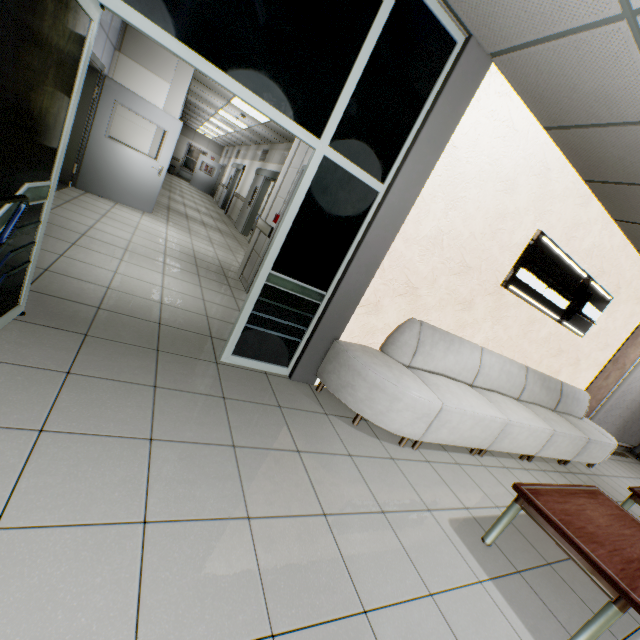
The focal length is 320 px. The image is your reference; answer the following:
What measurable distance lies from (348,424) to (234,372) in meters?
1.18

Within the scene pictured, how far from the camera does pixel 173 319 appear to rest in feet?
10.7

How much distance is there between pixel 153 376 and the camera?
2.33 meters

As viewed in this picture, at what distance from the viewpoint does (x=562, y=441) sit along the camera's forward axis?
4.45 meters

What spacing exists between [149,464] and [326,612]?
1.11 metres

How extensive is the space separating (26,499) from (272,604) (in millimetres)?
1104

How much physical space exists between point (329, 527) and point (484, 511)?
1736mm

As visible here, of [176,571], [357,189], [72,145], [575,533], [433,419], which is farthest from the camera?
[72,145]

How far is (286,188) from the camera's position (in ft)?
17.1

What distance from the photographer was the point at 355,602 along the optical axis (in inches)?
61.1

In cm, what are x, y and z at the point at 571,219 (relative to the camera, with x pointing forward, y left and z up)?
(389, -306, 122)

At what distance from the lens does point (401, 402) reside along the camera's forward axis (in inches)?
113

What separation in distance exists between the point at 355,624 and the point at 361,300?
7.83 feet

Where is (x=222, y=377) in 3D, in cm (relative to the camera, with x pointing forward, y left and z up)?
(275, 84, -49)

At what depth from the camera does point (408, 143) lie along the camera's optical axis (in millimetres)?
2742

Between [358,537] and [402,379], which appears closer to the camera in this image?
[358,537]

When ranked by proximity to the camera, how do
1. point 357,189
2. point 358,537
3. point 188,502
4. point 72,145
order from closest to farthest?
point 188,502 < point 358,537 < point 357,189 < point 72,145

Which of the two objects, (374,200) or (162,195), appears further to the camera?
(162,195)

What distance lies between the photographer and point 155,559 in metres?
1.32

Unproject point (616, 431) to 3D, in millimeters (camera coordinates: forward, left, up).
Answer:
(7531, -6978, -2624)

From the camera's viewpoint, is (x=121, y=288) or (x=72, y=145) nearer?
(x=121, y=288)

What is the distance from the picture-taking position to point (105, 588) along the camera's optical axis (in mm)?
1165

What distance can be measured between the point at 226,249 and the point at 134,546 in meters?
7.13
